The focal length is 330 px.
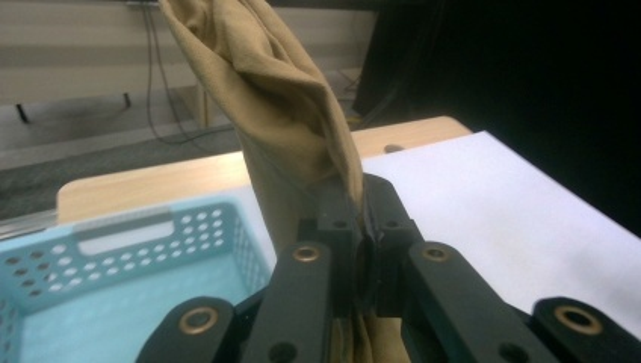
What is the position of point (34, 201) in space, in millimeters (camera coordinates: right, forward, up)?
(-996, 1130, -70)

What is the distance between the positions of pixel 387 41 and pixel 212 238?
4.542ft

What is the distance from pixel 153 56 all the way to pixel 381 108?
1066 millimetres

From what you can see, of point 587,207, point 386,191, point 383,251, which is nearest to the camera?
point 383,251

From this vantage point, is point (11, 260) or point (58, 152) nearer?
point (11, 260)

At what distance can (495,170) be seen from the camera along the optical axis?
0.634 metres

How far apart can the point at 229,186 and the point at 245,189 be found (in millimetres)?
41

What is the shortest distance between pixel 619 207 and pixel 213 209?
3.606 ft

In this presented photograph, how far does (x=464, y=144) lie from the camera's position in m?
0.682

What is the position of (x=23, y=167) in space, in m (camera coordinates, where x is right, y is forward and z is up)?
(-1.117, 1.223, 0.055)

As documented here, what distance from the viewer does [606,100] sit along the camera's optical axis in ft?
2.937

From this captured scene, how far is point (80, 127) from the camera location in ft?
4.703

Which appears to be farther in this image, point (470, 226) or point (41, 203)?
point (41, 203)

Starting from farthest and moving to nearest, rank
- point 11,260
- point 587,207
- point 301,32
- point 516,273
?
1. point 301,32
2. point 587,207
3. point 516,273
4. point 11,260

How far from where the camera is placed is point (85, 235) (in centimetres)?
28.7

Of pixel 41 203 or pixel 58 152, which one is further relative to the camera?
pixel 58 152

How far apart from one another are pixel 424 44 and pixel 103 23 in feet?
4.063

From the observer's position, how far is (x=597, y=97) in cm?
91.0

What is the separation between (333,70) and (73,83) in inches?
48.22

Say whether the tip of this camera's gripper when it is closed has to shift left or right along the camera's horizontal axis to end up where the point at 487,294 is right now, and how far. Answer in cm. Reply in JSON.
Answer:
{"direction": "right", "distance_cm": 2.0}

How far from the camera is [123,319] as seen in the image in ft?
1.022

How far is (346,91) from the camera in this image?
79.63 inches

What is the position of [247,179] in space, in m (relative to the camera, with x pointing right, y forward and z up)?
(-0.115, 0.515, 0.004)

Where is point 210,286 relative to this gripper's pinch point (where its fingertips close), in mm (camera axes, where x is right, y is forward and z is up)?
(-128, 238, -105)

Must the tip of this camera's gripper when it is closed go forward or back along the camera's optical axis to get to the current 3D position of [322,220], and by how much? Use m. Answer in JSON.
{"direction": "back", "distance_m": 0.030}

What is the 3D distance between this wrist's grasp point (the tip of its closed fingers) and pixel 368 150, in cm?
53.7

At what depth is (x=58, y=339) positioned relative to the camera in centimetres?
29.0
